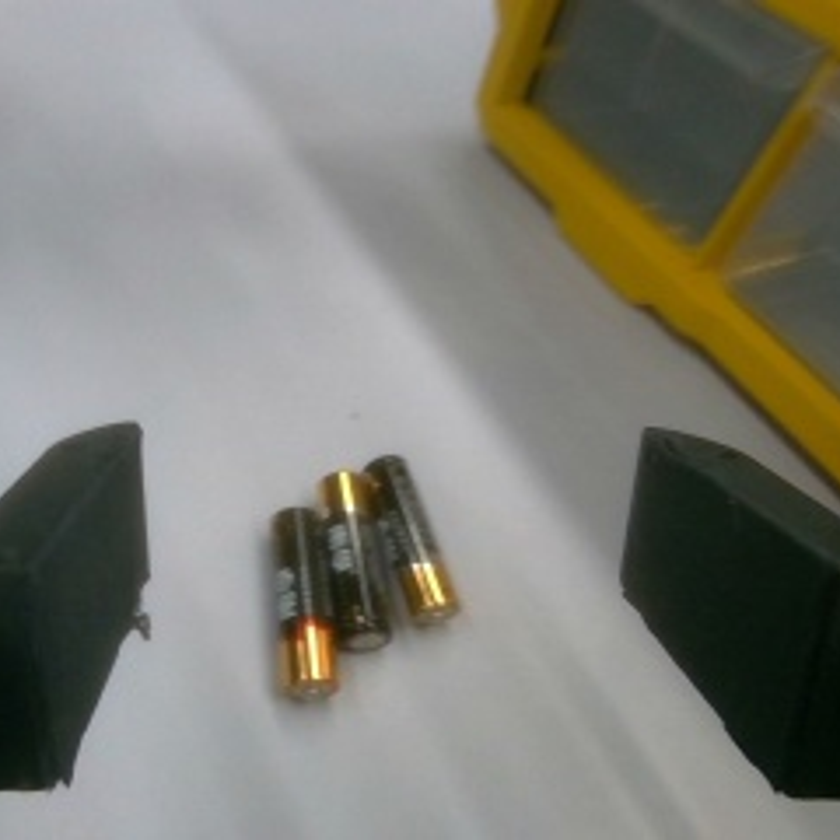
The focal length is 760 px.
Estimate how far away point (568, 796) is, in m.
0.182
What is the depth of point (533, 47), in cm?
32.4
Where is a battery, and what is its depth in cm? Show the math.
Position in the image: (407, 537)
Opposite edges: (376, 459), (436, 619)
Size in pixels = sqrt((436 - 376)**2 + (619 - 459)**2) = 171 px
Real size ~ 4.9 cm
Distance = focal length * real size / size in pixels = 760 * 4.9 / 171 = 21.8 cm
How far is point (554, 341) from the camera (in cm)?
28.4
